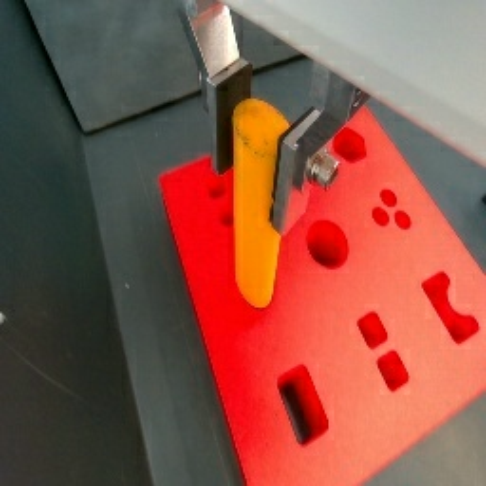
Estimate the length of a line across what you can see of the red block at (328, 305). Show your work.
Actual size ≈ 22.9 cm
Endpoints: (205, 343), (472, 262)
Size in pixels = √((472 − 205)² + (343 − 262)²) = 279 px
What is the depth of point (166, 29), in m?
0.358
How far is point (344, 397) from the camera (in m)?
0.205
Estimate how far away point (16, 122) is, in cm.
23.9
